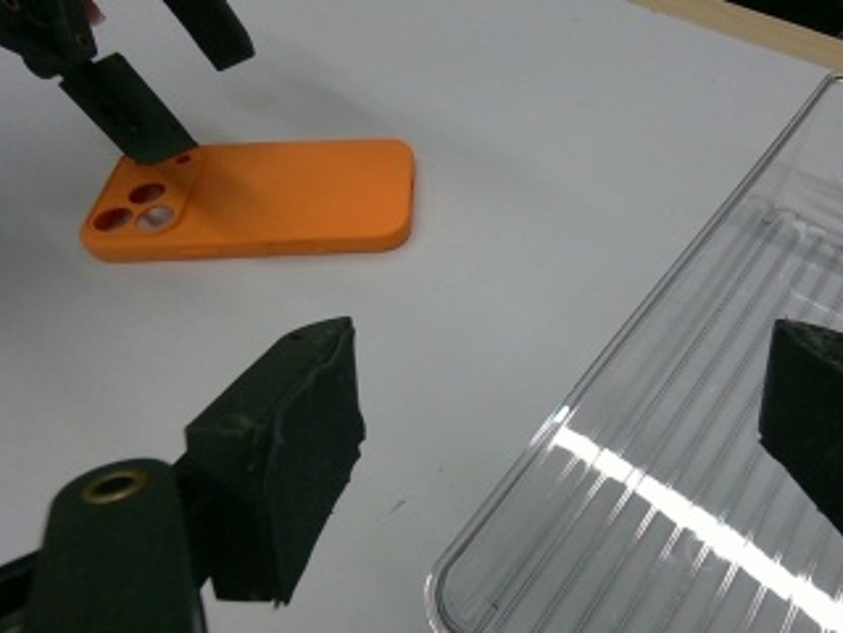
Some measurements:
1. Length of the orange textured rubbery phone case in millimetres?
148 mm
